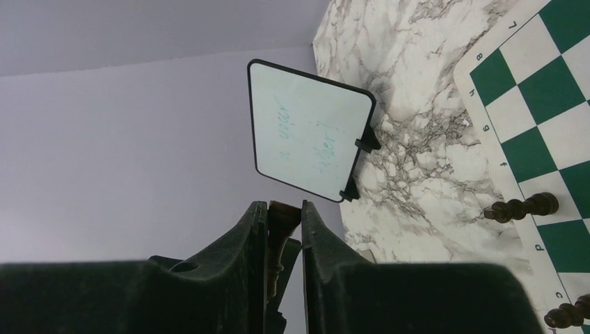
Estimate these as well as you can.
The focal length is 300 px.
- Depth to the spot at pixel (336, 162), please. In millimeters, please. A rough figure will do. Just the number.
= 567
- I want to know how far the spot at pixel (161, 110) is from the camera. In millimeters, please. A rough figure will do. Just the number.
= 749
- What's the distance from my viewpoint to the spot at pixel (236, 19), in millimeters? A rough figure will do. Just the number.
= 647
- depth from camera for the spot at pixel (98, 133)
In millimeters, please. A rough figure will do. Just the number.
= 723
